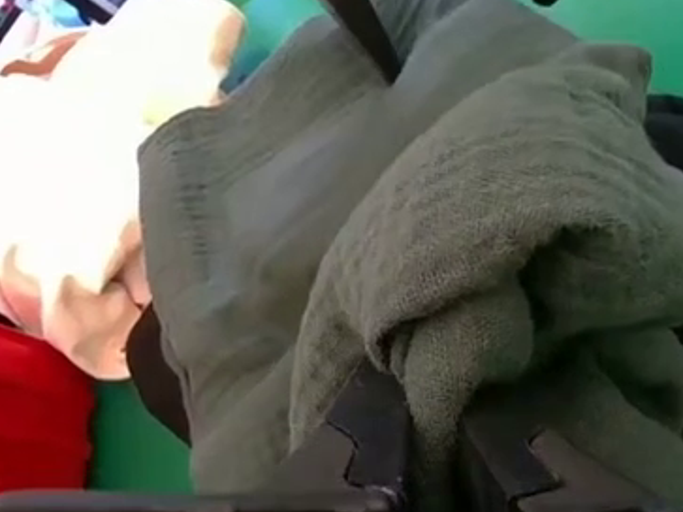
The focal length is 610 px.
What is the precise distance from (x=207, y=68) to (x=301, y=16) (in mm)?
72

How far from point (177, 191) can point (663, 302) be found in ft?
0.63

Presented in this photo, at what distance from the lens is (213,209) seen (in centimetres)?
23.5

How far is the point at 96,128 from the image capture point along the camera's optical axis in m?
0.36

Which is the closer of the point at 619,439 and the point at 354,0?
the point at 619,439

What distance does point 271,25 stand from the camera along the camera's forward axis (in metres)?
0.41

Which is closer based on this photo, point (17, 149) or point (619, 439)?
point (619, 439)

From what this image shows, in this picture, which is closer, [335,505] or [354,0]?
[335,505]

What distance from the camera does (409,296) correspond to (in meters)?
0.09

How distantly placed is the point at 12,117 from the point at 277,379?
0.33 meters

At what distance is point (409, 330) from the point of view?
9.0cm

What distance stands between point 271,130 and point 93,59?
0.735 ft

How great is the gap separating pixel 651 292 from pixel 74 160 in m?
0.34

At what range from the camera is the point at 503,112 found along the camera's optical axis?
10.3 centimetres

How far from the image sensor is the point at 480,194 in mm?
92

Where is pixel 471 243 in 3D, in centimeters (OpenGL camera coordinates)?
(1.9, 0.2, -8.8)

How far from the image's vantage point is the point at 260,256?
20.7 centimetres

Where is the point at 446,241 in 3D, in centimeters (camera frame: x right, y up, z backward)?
(1.5, 0.2, -8.9)

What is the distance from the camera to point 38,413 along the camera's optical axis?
1.156 feet

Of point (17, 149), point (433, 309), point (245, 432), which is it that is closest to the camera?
point (433, 309)

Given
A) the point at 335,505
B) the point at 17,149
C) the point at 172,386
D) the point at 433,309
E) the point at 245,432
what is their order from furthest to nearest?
the point at 17,149
the point at 172,386
the point at 245,432
the point at 433,309
the point at 335,505

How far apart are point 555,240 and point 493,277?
12 mm

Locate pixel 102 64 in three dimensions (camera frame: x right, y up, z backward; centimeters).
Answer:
(-15.4, 12.3, -39.2)
